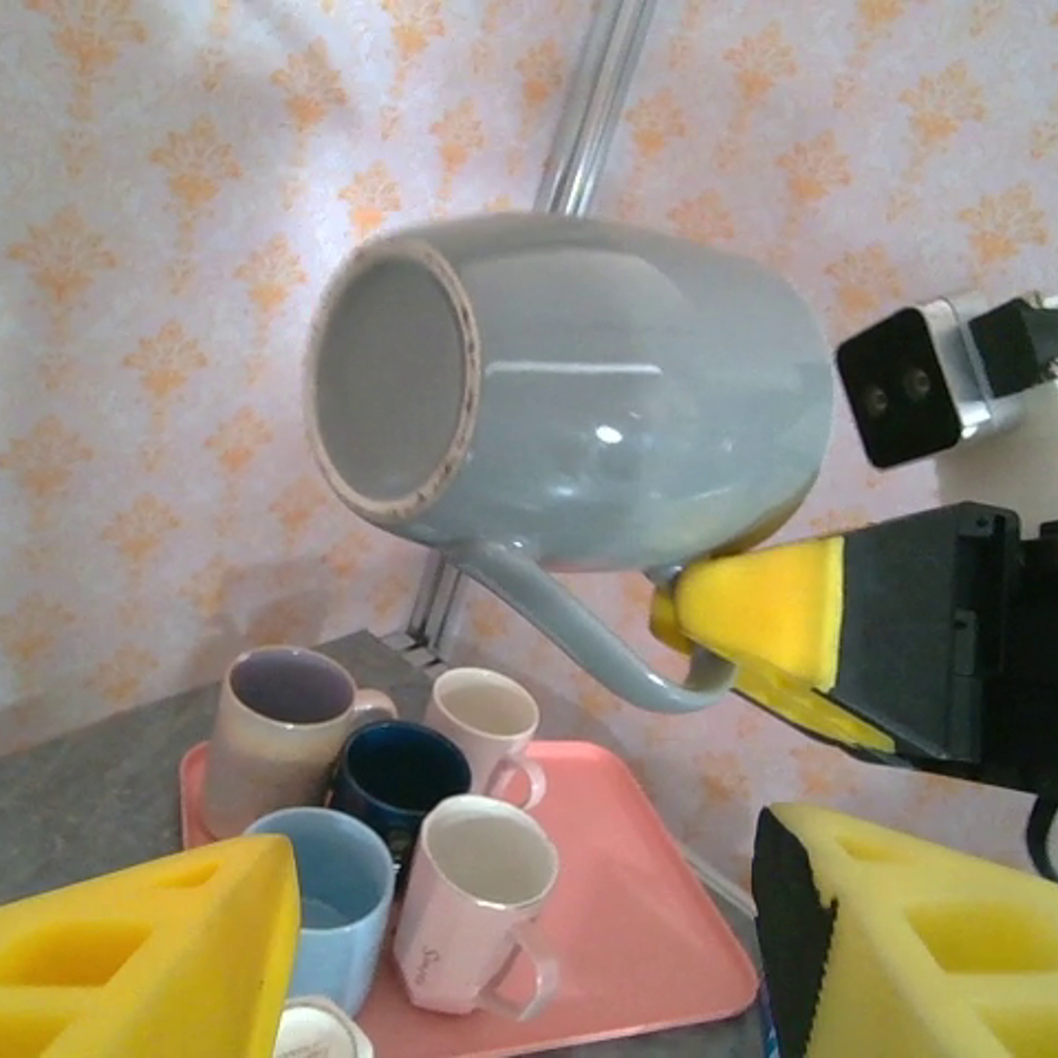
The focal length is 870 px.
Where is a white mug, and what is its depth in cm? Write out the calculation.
Position in the image: (486, 869)
Opposite edges: (471, 1010), (491, 800)
Size in pixels = √((491 − 471)² + (1010 − 800)²) = 211 px
True size ≈ 12.0 cm
Depth = focal length × true size / size in pixels = 870 × 12.0 / 211 = 49.5 cm
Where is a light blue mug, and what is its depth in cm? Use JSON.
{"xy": [545, 391], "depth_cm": 15.2}
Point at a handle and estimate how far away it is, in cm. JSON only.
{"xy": [501, 567], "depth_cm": 16.6}
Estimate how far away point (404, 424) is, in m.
0.158
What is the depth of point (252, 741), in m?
0.540
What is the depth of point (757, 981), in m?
0.606
